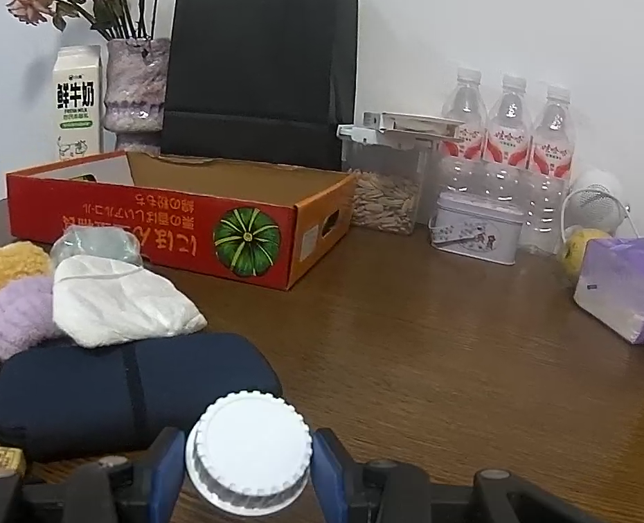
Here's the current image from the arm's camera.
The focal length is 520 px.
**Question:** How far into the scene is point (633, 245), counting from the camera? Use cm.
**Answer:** Approx. 42.8cm.

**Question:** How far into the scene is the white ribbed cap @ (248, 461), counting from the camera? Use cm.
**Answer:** Approx. 13.1cm.

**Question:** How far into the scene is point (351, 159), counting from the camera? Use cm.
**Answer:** Approx. 64.3cm.

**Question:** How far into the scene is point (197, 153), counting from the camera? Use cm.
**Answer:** Approx. 69.7cm.

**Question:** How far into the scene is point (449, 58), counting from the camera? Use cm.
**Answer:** Approx. 66.4cm.

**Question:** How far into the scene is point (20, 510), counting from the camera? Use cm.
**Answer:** Approx. 7.2cm.

